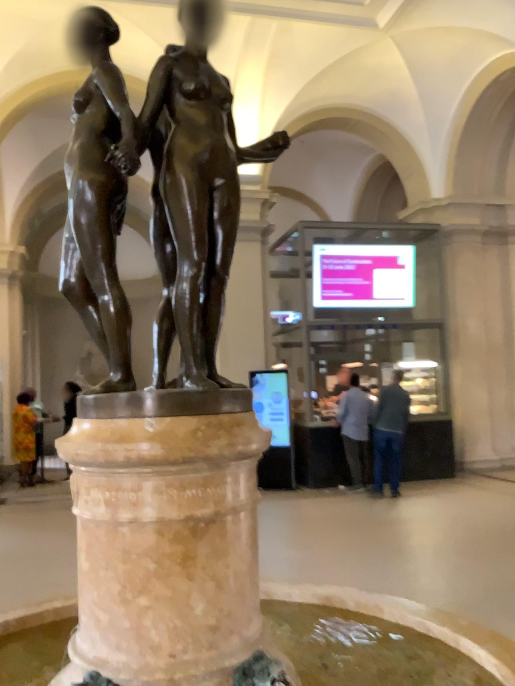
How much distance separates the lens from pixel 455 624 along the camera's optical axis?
2.00 meters

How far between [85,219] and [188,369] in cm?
43

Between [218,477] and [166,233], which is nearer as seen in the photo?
[218,477]

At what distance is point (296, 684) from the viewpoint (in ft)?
5.02

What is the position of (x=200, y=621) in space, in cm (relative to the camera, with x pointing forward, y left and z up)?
(142, 13, -62)

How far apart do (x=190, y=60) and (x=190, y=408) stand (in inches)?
33.1

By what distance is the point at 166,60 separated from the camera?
1.58 metres

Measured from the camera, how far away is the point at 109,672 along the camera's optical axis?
1411mm

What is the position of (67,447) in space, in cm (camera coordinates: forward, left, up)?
(145, 43, -23)

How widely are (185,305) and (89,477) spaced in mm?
459

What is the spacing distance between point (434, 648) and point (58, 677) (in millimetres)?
1135

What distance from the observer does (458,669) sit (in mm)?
1822

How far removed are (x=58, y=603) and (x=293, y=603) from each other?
842 millimetres

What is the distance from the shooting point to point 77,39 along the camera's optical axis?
5.42ft

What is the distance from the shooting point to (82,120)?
1588 mm

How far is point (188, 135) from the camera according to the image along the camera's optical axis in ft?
5.02

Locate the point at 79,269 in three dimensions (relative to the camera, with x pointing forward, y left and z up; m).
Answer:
(1.60, 0.44, 0.18)

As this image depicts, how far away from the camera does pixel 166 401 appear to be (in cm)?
146

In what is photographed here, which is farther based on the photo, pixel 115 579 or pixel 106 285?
pixel 106 285

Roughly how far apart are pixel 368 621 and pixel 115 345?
1347 mm
